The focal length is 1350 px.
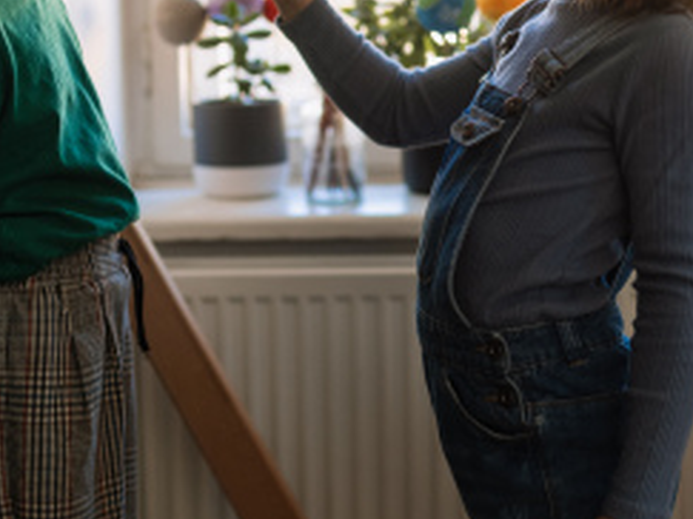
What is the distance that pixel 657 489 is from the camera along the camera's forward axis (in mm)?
1015

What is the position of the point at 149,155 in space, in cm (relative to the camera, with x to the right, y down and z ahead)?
(-29, -15, 197)

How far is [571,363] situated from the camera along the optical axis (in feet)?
3.52

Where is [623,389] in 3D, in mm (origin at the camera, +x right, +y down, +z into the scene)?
(223, 104, 1097)

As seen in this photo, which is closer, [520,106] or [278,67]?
[520,106]

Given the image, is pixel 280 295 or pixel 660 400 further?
pixel 280 295

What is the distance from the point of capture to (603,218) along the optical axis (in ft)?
3.48

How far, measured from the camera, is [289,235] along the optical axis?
5.65 feet

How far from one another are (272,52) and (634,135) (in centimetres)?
102

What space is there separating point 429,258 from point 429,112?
0.21 m

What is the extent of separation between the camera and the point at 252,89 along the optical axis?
5.91ft

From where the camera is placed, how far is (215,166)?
1.78 metres

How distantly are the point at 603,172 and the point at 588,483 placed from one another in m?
0.25

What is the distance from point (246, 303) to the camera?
5.54 feet

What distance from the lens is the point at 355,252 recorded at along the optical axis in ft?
5.81

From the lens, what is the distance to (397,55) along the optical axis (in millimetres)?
1744

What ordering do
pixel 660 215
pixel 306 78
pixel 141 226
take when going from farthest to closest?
pixel 306 78, pixel 141 226, pixel 660 215

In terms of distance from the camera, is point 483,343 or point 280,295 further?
point 280,295

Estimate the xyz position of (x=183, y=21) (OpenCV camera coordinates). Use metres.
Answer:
(-0.21, -0.30, 1.71)

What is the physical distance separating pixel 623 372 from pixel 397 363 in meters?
0.62

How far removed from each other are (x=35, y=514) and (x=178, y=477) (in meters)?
0.65

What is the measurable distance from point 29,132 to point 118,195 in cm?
12

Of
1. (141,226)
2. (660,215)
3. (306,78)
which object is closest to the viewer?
(660,215)
